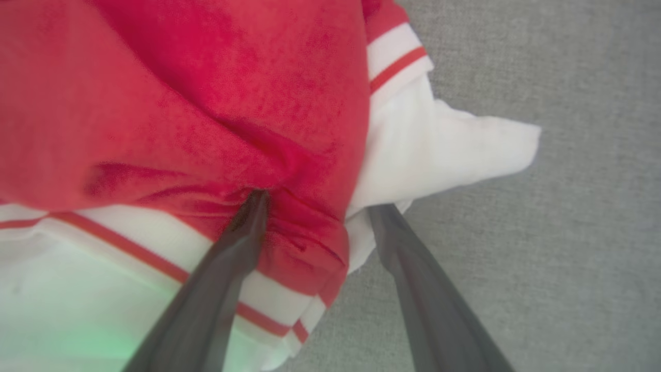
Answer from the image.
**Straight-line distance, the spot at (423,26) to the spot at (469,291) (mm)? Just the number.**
111

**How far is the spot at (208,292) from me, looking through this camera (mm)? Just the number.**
63

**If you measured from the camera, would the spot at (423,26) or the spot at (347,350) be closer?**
spot at (423,26)

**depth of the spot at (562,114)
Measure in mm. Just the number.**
96

